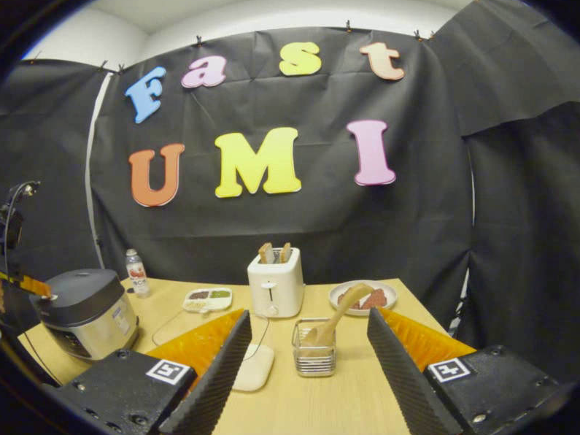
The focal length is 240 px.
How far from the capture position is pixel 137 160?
36.14 inches

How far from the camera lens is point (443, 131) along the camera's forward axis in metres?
0.79

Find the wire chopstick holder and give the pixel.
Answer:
[314,354]

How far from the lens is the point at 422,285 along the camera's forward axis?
2.790ft

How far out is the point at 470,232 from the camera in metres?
0.79

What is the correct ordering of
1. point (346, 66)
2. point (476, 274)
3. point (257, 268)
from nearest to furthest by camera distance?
1. point (257, 268)
2. point (476, 274)
3. point (346, 66)

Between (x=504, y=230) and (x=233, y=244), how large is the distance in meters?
1.08

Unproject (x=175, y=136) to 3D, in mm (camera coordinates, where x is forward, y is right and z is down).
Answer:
(915, -526, -416)

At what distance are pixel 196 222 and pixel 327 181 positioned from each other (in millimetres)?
574

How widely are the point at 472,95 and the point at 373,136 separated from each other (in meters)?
0.54

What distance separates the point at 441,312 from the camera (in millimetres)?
849

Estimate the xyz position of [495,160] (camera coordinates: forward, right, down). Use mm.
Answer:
(604, 777, -253)

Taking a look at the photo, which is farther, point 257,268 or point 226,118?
point 226,118

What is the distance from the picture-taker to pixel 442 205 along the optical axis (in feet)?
2.68

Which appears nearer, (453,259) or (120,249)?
(453,259)

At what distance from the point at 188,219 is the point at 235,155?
364 mm

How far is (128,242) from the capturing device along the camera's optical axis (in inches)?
36.90

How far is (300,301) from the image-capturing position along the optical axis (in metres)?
0.63

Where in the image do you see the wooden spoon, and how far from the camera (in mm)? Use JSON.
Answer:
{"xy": [338, 313], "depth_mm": 364}

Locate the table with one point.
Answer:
(302, 414)
